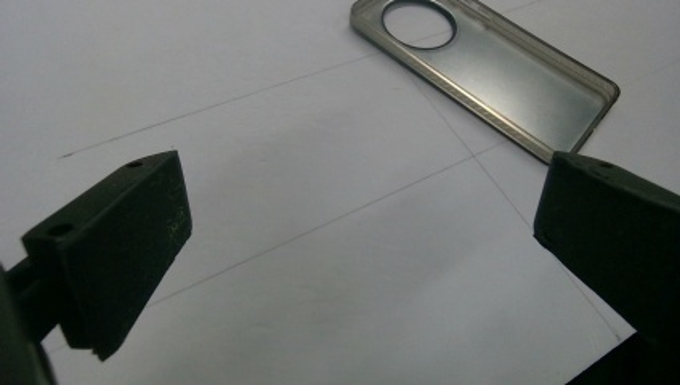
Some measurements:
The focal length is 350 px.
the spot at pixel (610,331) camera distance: 6.2 inches
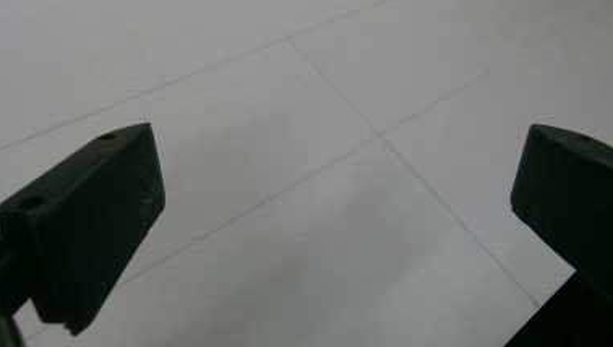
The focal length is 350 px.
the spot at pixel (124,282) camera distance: 5.8 inches
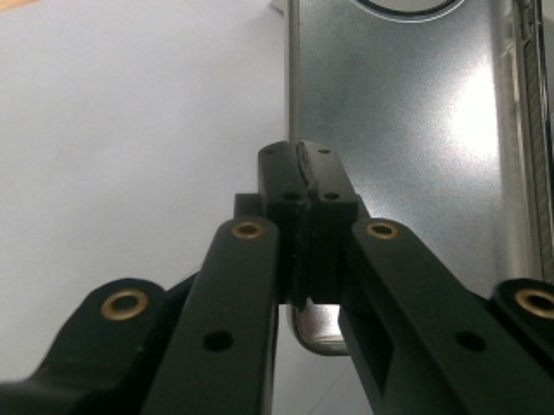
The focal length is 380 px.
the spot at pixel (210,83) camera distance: 11.7 inches
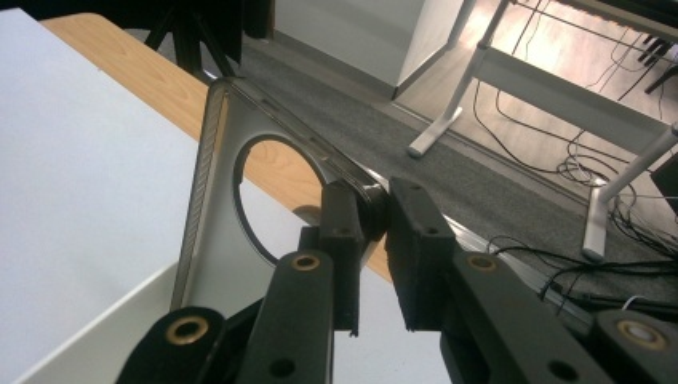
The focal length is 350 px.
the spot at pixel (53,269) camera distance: 10.8 inches
